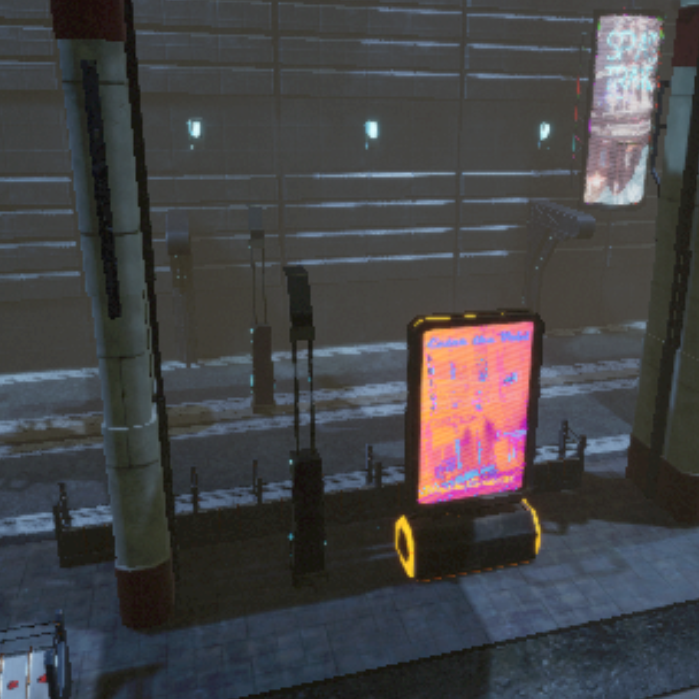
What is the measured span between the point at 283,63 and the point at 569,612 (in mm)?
17249

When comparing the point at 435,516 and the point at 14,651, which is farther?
the point at 435,516

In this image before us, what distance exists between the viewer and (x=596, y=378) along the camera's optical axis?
22568 mm

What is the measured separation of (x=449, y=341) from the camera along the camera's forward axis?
85.6ft

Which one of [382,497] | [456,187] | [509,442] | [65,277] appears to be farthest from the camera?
[456,187]

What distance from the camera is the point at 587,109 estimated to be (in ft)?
79.2

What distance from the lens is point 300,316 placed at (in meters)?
12.1

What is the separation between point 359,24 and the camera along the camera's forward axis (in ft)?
72.7

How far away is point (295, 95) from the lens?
22.5 m

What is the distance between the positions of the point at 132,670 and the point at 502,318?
8046 millimetres

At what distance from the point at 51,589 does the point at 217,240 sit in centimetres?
1240

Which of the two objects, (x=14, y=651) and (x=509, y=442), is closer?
(x=14, y=651)

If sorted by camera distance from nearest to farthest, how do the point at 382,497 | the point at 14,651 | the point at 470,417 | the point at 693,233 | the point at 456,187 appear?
the point at 14,651 → the point at 693,233 → the point at 382,497 → the point at 470,417 → the point at 456,187

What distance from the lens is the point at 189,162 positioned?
22.7m

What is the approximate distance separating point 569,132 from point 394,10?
7.45 meters

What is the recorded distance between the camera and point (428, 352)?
25013 millimetres

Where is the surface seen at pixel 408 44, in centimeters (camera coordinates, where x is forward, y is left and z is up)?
(2264, -190, 965)

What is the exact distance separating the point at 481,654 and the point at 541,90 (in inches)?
736

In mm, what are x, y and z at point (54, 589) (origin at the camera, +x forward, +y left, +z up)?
(13845, 5135, -4194)

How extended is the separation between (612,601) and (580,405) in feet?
28.0

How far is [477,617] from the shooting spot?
12.7m

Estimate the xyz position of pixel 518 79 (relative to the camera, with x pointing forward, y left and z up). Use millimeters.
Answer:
(23708, -5698, 9074)

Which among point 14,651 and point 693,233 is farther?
point 693,233
